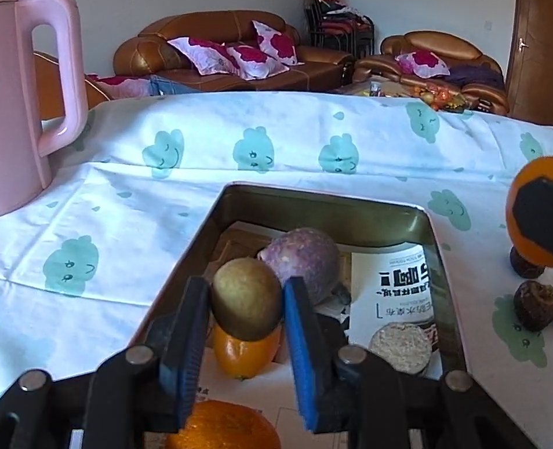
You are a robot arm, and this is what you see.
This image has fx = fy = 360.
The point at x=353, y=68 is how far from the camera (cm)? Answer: Close to 326.4 cm.
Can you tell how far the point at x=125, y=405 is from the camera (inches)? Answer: About 2.4 in from the camera.
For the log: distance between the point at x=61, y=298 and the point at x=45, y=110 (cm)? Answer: Best guess: 84.8 cm.
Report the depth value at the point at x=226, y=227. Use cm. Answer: 27.0 cm.
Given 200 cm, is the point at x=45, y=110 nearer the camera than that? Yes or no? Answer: yes
